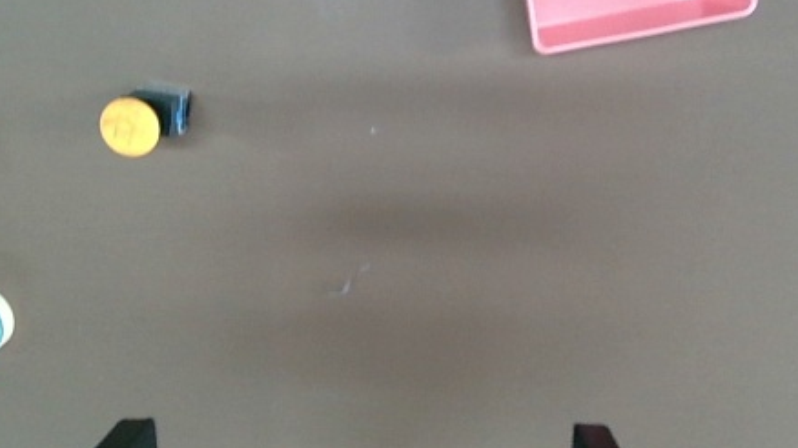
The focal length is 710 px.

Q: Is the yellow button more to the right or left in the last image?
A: Left.
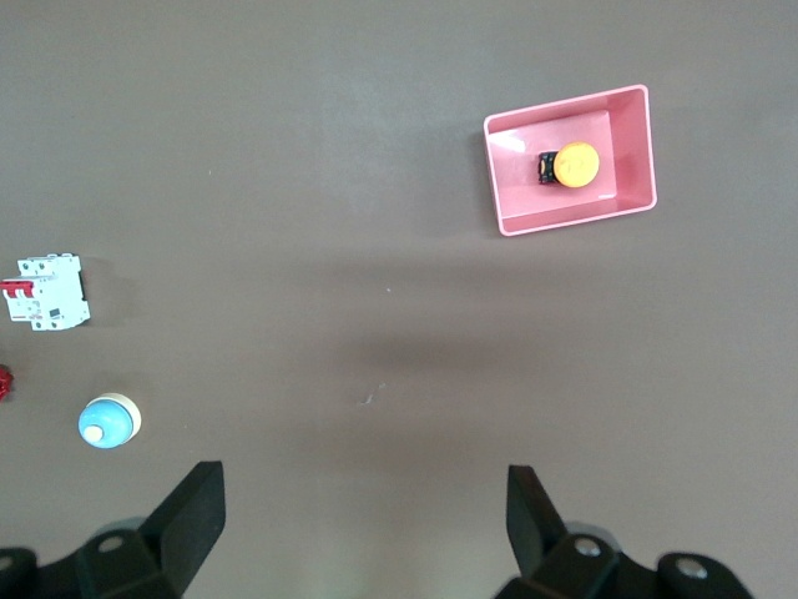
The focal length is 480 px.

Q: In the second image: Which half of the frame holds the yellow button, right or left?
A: Right.
